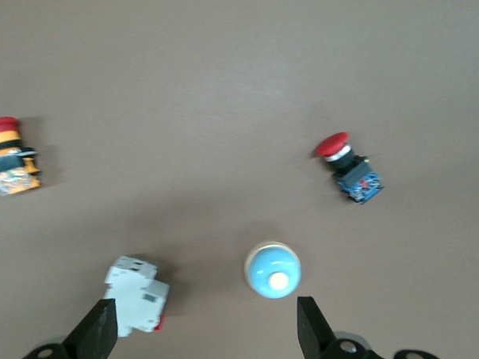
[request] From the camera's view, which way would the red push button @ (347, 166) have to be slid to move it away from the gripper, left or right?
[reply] right
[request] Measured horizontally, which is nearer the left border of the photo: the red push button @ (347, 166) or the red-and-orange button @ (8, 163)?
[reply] the red-and-orange button
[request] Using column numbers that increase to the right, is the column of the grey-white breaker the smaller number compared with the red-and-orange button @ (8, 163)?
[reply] no
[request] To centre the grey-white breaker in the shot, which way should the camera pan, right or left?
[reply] left
